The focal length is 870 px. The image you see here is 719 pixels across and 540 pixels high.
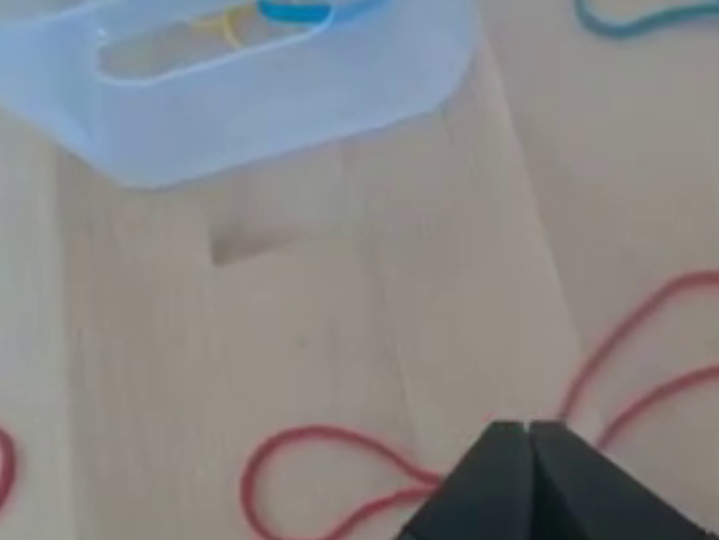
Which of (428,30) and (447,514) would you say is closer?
(447,514)

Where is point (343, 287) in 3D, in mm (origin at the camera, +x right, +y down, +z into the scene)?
(-4, 5, 245)

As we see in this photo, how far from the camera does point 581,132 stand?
0.247 meters

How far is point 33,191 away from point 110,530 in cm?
11.2

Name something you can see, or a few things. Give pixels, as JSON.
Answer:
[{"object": "red band", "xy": [576, 386]}]

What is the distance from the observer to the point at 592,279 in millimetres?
228

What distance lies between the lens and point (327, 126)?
258 millimetres

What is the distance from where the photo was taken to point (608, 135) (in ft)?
0.803

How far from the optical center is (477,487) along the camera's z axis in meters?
0.084

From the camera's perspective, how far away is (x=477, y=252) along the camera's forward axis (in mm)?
239

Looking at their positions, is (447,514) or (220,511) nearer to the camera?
(447,514)

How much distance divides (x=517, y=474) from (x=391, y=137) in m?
0.183

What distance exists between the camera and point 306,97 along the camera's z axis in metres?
0.242

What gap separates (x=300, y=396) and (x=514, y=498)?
156 millimetres

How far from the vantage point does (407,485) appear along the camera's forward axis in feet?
0.714

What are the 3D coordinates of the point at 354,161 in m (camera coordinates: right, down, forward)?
(-0.001, -0.031, 0.261)

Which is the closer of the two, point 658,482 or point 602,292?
point 658,482

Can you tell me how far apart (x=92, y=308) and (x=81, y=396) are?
2.7cm
